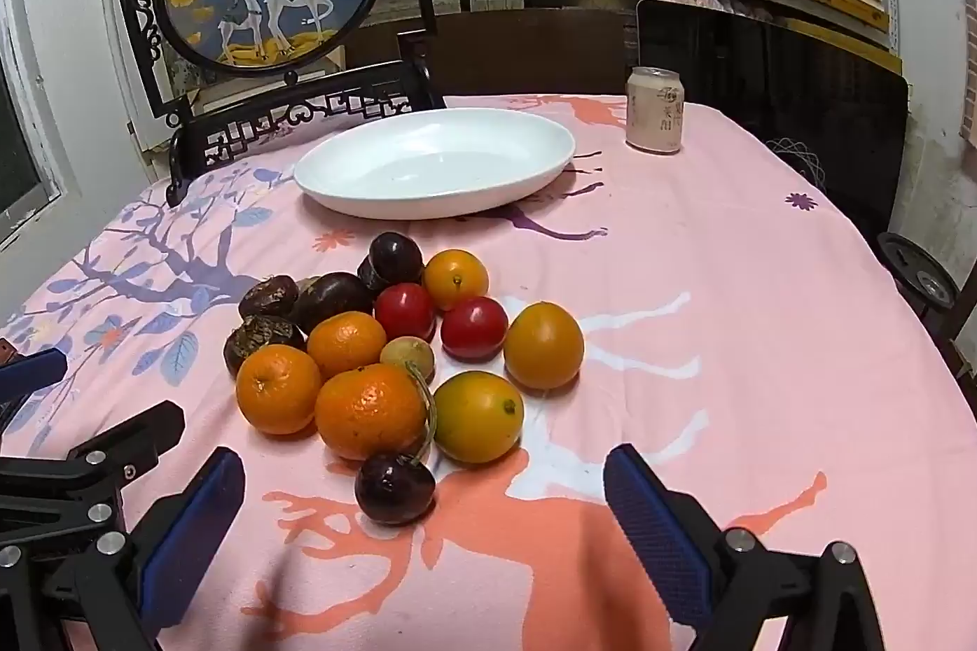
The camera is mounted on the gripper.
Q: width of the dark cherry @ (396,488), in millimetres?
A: About 27 millimetres, judging by the image.
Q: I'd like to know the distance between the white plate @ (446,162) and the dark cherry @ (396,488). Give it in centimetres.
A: Just about 33.4 centimetres.
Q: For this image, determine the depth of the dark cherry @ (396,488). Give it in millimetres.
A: It's roughly 137 millimetres from the lens.
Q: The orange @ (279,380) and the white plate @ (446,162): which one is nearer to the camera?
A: the orange
